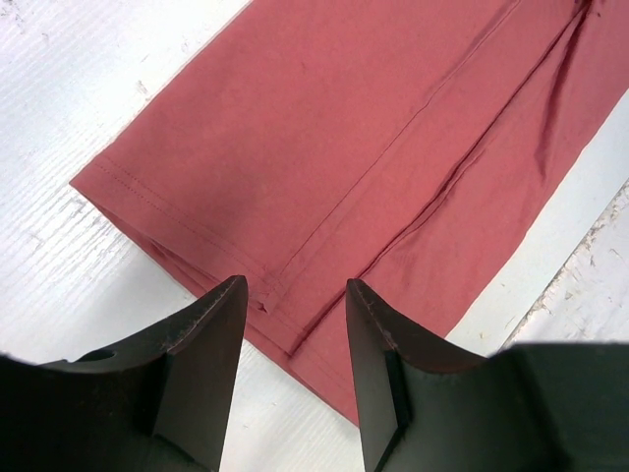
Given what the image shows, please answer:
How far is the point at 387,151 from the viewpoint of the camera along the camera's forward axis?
27.7cm

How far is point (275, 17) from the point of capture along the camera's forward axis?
0.238m

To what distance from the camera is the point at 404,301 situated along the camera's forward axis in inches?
11.68

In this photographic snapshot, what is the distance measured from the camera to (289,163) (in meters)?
0.254

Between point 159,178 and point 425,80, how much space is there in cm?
19.7

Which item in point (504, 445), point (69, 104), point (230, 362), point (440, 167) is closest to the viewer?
point (504, 445)

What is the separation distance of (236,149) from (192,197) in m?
0.040

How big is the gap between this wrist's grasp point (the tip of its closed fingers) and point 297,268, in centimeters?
11.7

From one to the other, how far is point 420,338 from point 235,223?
7.10 inches

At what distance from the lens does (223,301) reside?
11.5 centimetres

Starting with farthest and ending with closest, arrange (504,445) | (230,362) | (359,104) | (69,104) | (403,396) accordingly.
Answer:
1. (359,104)
2. (69,104)
3. (230,362)
4. (403,396)
5. (504,445)

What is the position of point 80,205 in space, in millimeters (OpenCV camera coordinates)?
(-132, -21, 219)

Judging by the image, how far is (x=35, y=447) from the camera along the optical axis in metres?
0.043

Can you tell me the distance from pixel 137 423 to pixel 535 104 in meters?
0.356

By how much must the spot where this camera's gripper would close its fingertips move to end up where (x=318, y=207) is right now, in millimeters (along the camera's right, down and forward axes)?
(11, -40, 116)

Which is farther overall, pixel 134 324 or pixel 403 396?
pixel 134 324

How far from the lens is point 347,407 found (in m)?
0.296

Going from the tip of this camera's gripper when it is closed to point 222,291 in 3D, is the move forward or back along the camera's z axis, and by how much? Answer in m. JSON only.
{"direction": "back", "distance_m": 0.023}

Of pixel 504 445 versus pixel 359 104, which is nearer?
pixel 504 445

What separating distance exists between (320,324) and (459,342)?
131 millimetres

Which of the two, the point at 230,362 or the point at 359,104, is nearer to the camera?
the point at 230,362

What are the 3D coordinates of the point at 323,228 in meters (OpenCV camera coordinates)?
(0.009, -0.009, 0.269)

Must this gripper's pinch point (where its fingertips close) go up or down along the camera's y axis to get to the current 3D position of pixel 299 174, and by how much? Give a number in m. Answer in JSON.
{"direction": "up", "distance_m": 0.062}

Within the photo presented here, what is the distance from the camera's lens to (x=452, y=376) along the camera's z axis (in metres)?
0.043

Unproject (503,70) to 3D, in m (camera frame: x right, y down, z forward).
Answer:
(0.152, -0.135, 0.299)

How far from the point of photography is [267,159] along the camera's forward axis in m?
0.249

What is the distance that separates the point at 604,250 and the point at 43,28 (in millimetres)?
472
